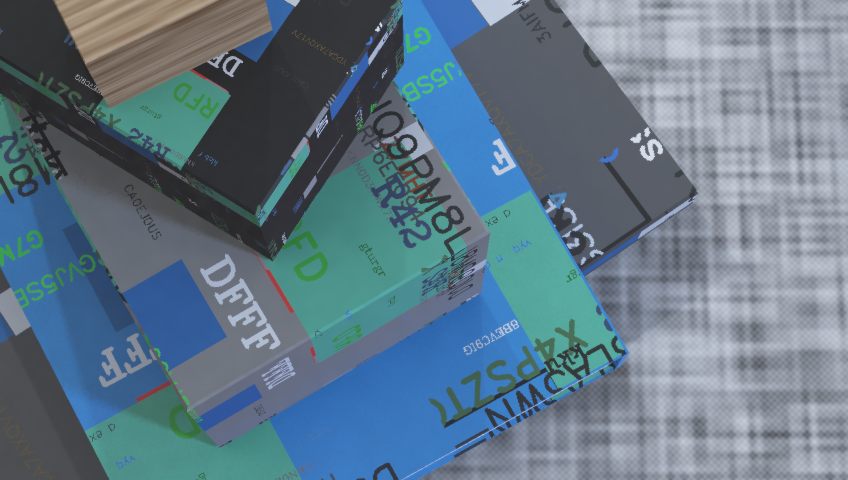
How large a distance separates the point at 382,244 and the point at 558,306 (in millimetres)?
95

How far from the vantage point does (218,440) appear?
524mm

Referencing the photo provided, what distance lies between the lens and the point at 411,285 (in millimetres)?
478

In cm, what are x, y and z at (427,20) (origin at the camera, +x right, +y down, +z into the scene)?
(0.1, -7.0, 57.1)

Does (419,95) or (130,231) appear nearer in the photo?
(130,231)

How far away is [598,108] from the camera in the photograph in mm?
590

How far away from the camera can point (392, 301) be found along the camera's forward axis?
48.3cm

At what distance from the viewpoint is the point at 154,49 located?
0.409 m

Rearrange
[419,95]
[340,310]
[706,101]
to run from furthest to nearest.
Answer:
[706,101] > [419,95] > [340,310]

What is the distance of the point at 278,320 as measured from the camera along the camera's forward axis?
1.533 feet

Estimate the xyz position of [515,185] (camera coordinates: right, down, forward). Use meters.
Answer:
(0.029, -0.017, 0.558)

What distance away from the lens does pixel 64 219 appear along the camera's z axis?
21.85 inches

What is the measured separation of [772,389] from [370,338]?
0.148m

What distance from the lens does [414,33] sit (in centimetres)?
57.0

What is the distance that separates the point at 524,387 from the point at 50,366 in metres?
0.152

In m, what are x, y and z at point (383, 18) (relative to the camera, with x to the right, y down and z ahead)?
(-0.010, -0.054, 0.435)

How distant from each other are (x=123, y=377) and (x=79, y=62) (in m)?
0.140

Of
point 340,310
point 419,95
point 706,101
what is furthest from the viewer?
point 706,101

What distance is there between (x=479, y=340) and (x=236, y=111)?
0.146 meters

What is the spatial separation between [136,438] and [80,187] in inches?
3.84

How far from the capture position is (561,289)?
21.65 inches

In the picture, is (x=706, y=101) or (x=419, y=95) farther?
(x=706, y=101)
